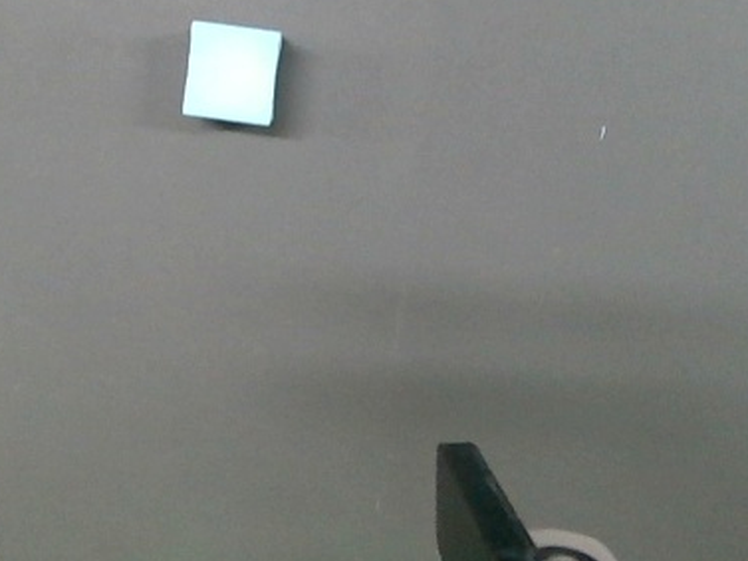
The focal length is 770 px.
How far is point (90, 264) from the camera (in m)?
0.60
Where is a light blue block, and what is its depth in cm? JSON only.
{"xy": [233, 58], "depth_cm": 50.3}
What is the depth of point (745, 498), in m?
0.60
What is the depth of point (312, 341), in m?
0.60
